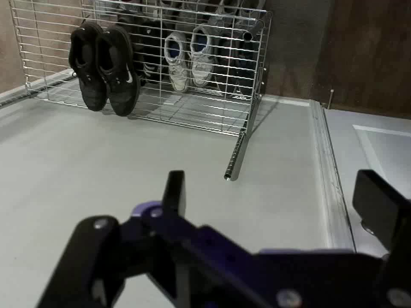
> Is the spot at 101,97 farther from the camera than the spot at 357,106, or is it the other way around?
The spot at 357,106 is farther.
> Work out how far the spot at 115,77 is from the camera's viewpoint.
Close to 109.2 cm.
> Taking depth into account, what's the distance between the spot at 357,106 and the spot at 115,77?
Best guess: 111.0 cm.
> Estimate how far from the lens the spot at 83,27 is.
Close to 103.0 cm.
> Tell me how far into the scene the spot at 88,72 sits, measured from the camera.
The spot at 88,72 sits about 107.5 cm away.
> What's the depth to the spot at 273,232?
75.1 cm, roughly.
